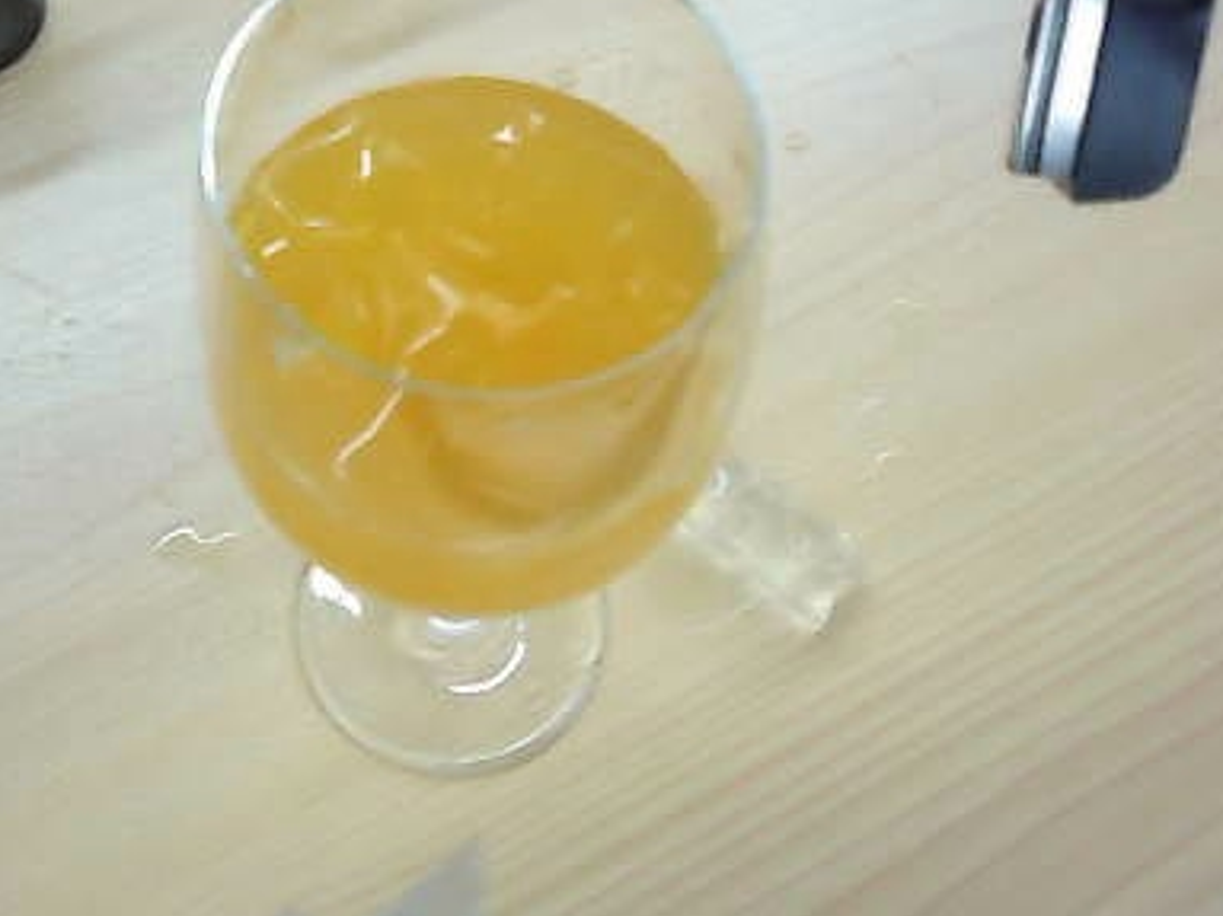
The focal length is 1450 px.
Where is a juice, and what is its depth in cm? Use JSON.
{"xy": [451, 413], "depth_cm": 16.6}
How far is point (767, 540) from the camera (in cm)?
35.5
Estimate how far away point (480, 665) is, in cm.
34.2
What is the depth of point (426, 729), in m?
0.336
